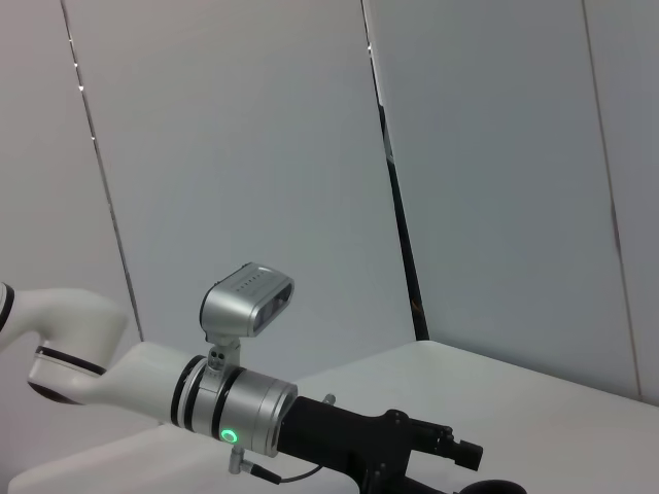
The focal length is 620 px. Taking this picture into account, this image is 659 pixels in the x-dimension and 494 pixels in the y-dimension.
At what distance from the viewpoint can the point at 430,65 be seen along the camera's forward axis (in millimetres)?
803

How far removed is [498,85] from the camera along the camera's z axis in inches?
27.87

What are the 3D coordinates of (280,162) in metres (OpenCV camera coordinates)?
(-0.078, -0.120, 0.867)

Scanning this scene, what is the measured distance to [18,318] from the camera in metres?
0.468

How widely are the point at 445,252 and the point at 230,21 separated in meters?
0.427

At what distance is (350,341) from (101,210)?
0.398m

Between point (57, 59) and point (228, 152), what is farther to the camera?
point (228, 152)

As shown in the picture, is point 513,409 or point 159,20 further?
point 159,20

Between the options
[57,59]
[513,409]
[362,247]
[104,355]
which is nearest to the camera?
[104,355]

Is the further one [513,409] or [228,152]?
[228,152]

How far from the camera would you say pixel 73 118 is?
0.756 meters

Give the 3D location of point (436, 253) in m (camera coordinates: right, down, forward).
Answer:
(0.144, 0.008, 0.903)

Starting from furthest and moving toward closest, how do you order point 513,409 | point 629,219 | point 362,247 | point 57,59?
point 362,247, point 57,59, point 513,409, point 629,219

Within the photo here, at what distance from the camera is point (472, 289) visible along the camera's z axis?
2.786 ft

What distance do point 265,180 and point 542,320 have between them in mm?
404

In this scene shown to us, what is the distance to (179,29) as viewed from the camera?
0.796m

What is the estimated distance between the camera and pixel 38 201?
74.8 centimetres

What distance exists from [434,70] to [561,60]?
206mm

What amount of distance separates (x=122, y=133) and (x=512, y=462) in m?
0.582

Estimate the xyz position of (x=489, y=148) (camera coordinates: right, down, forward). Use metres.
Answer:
(0.183, -0.119, 0.747)

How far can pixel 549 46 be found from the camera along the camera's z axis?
0.633 m

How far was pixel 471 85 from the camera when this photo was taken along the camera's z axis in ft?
2.453

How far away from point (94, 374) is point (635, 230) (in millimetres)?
498
